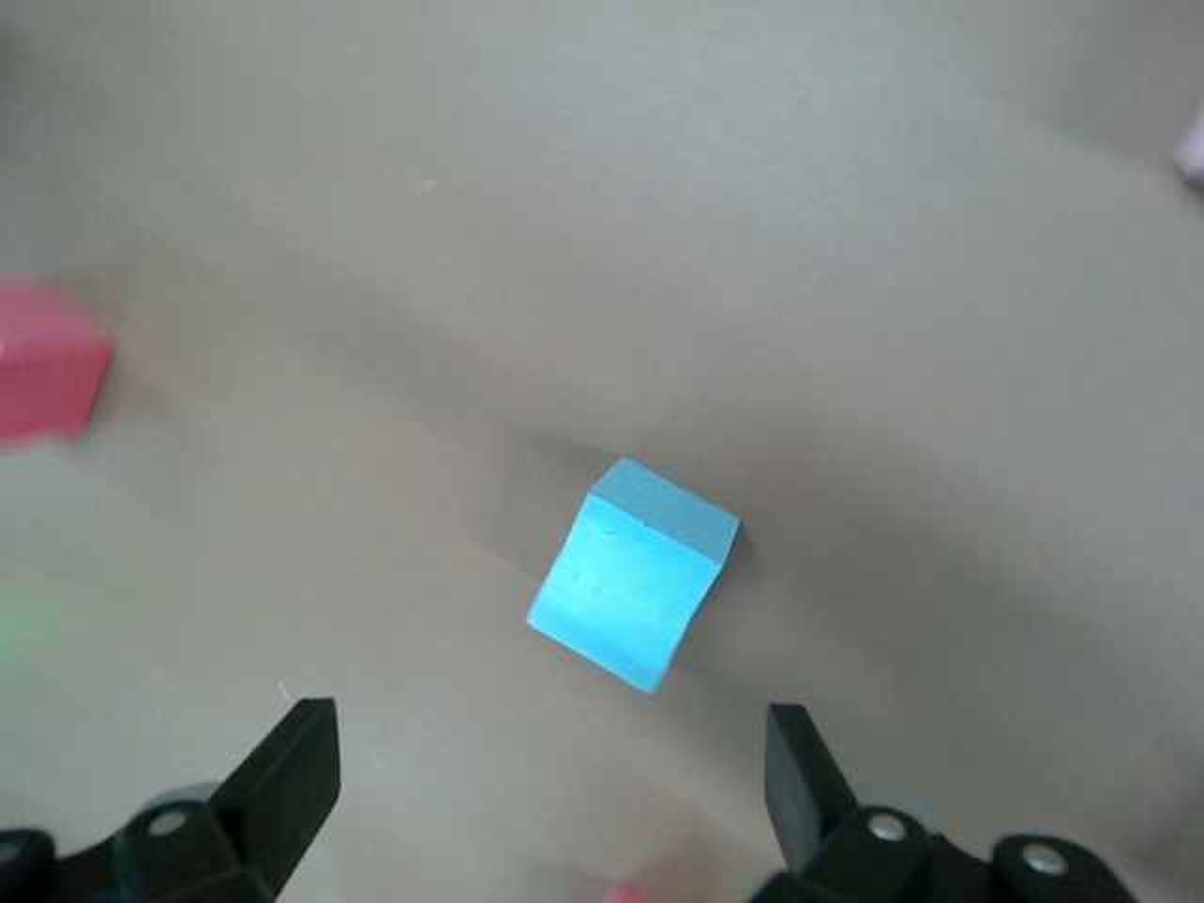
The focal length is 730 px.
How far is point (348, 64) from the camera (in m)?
0.325
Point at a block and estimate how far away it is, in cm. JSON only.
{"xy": [646, 550], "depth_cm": 27.3}
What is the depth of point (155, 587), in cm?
42.4
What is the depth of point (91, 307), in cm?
39.2
